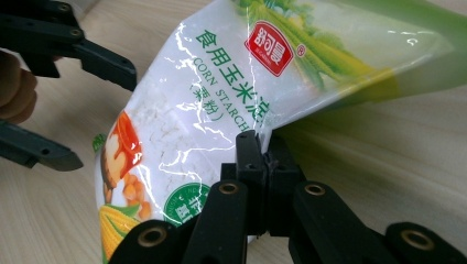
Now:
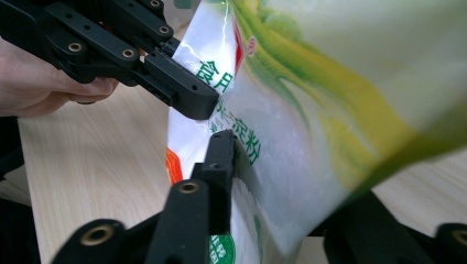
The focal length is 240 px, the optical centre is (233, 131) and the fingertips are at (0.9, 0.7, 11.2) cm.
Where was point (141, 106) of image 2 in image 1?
[63, 103]
